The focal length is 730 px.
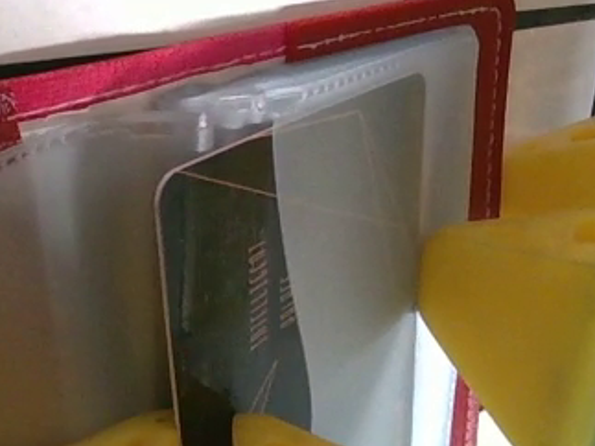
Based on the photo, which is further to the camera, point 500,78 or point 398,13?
point 500,78

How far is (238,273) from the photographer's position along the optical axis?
90mm

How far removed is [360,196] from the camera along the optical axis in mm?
109

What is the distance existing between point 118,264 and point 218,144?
0.059 ft

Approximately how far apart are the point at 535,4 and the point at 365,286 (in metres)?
0.08

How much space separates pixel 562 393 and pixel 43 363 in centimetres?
6.4

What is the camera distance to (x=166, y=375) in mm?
92

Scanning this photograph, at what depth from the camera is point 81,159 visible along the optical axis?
0.07 m

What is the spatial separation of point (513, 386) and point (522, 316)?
0.01 meters

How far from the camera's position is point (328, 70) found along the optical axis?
0.324 ft

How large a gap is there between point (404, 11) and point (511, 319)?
48mm

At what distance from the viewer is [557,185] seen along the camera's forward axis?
0.489ft

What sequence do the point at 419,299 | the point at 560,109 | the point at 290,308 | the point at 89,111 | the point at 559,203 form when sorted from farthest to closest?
1. the point at 560,109
2. the point at 559,203
3. the point at 419,299
4. the point at 290,308
5. the point at 89,111

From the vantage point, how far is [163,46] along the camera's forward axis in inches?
3.27

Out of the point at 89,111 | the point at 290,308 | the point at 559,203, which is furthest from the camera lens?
the point at 559,203

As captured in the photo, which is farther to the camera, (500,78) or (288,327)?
(500,78)

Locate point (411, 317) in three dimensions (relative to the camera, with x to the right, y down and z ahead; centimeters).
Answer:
(1.9, 1.6, 13.1)

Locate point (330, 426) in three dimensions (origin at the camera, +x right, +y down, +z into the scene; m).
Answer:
(0.005, 0.031, 0.116)

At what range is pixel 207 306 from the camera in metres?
0.09

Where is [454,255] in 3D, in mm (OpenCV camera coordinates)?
(24, 5, 117)

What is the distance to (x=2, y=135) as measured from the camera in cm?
6.5

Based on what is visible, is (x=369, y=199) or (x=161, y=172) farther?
(x=369, y=199)
